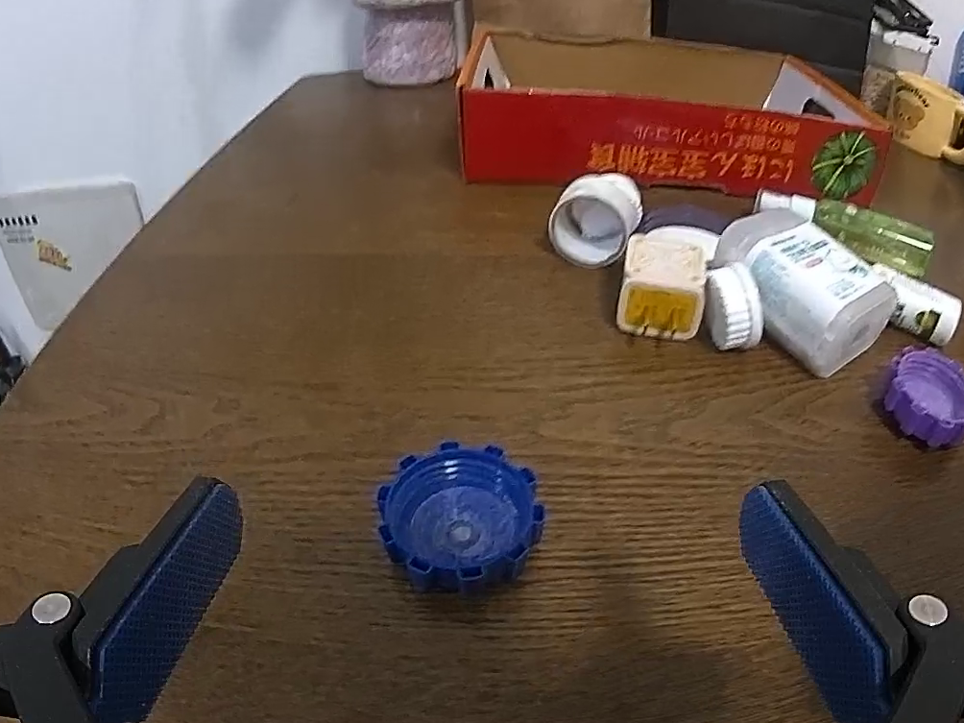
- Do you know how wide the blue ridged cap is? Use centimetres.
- roughly 5cm
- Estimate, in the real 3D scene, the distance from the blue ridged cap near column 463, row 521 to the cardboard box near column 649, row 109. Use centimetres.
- roughly 29cm
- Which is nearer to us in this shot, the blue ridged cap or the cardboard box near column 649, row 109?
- the blue ridged cap
